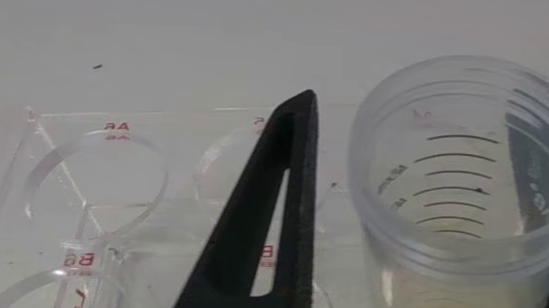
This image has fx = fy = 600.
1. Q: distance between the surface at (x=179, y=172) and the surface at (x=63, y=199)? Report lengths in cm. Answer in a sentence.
The direct distance between the surface at (x=179, y=172) and the surface at (x=63, y=199) works out to 4.3 cm.
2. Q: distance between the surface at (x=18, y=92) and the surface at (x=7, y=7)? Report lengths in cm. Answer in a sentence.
The direct distance between the surface at (x=18, y=92) and the surface at (x=7, y=7) works out to 6.6 cm.
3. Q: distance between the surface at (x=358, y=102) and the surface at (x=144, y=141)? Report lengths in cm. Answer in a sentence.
The direct distance between the surface at (x=358, y=102) and the surface at (x=144, y=141) works out to 8.9 cm.
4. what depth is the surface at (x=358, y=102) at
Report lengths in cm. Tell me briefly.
The surface at (x=358, y=102) sits 25.4 cm from the camera.
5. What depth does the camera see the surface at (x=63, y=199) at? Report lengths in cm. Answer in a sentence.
The surface at (x=63, y=199) lies at roughly 23.7 cm from the camera.
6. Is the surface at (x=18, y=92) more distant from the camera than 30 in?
no
